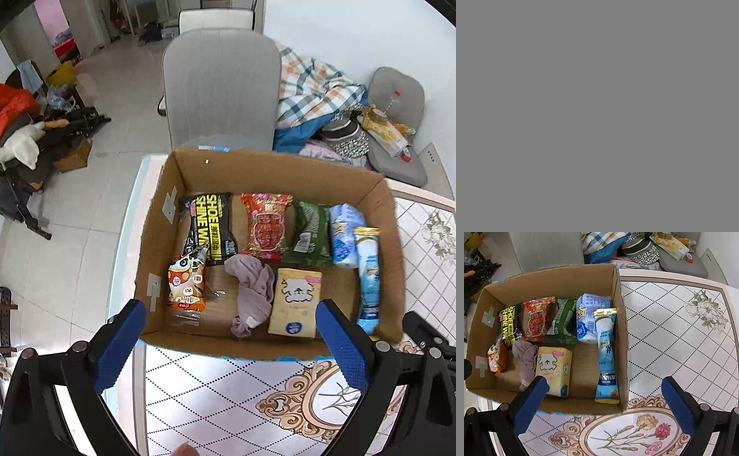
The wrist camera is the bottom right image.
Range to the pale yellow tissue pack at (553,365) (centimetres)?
23.9
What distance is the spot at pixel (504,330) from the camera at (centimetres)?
28.1
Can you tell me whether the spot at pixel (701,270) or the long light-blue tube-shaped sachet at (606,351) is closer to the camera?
long light-blue tube-shaped sachet at (606,351)
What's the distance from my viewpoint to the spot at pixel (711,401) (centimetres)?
26.7
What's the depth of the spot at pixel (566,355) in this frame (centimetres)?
25.4
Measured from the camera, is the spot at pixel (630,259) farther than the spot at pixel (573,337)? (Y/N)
Y
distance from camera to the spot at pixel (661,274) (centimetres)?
33.9
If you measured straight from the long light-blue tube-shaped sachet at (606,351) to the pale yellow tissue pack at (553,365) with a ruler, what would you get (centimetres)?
10.0
